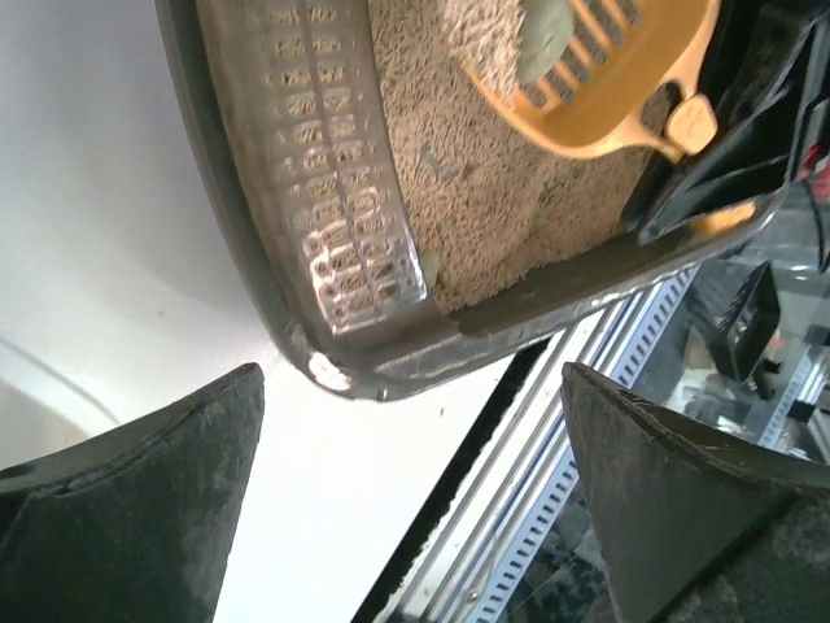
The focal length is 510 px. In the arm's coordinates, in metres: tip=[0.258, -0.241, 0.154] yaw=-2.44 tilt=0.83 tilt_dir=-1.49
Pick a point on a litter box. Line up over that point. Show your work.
Litter box: pixel (376, 340)
Going straight down, the gripper lands at: (322, 325)
Error right in the picture ≈ 0.023 m
Error up in the picture ≈ -0.010 m
Picture right, in the arm's axes = (cos(yaw), sin(yaw)) = (cos(-2.44), sin(-2.44)) = (-0.764, -0.645)
Picture up, in the arm's axes = (-sin(yaw), cos(yaw)) = (0.645, -0.764)
Move = error right × picture right + error up × picture up = 0.023 × (-0.764, -0.645) + (-0.010) × (0.645, -0.764) = (-0.024, -0.007) m
Target = tip + move = (0.258, -0.241) + (-0.024, -0.007) = (0.234, -0.248) m
Length of the move = √((-0.024)² + (-0.007)²) = 0.025 m
Lined up to begin with (within 0.02 m)? 0.025 ≥ 0.02, so no
